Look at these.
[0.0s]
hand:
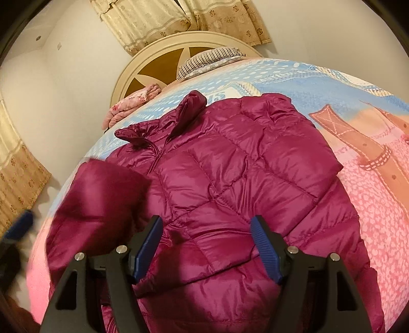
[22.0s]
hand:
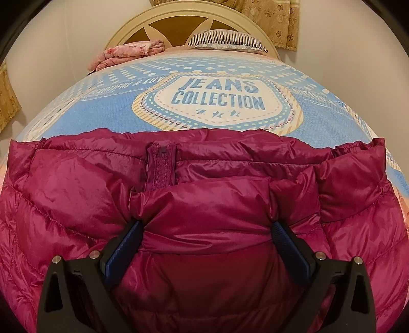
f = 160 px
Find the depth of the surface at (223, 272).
8.1 centimetres

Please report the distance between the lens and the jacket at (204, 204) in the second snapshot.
9.3 centimetres

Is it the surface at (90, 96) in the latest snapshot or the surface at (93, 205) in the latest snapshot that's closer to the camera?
the surface at (93, 205) in the latest snapshot

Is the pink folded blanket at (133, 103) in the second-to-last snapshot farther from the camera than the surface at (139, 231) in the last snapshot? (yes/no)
yes

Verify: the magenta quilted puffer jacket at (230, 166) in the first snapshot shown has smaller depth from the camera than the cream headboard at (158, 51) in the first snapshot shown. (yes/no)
yes

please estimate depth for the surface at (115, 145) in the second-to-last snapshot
54.3 centimetres

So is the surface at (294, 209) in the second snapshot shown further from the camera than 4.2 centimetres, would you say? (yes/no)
yes

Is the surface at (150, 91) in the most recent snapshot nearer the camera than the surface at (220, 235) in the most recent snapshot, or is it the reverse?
the surface at (220, 235) in the most recent snapshot

